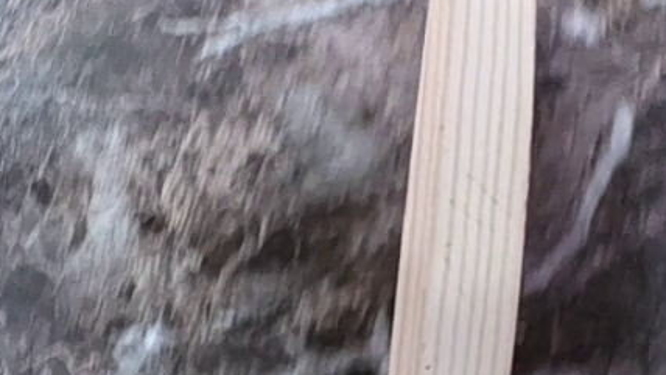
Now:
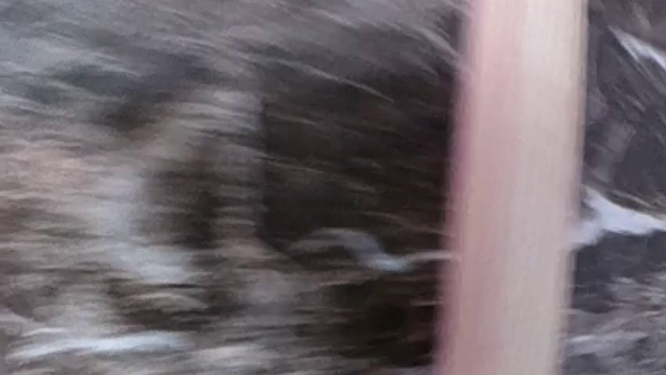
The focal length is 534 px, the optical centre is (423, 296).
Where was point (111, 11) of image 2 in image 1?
out of view
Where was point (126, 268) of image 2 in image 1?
out of view
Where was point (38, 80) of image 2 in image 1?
out of view
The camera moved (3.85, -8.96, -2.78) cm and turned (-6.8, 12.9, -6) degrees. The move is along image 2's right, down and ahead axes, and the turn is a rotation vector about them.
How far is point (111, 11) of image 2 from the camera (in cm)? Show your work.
Same point in image 1: out of view, so can't triangulate
Estimated depth ≈ 10.8 cm
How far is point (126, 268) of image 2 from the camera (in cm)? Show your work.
Same point in image 1: out of view, so can't triangulate
Estimated depth ≈ 11.5 cm
